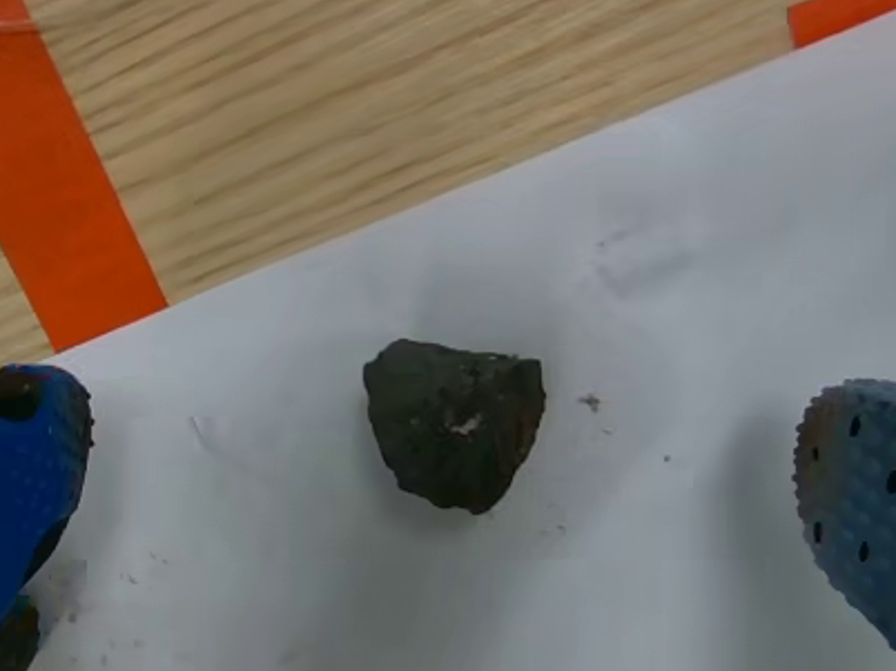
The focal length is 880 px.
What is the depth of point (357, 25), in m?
0.125
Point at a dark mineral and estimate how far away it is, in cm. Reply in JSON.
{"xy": [453, 413], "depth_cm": 12.5}
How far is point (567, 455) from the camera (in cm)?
14.3
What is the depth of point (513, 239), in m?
0.133
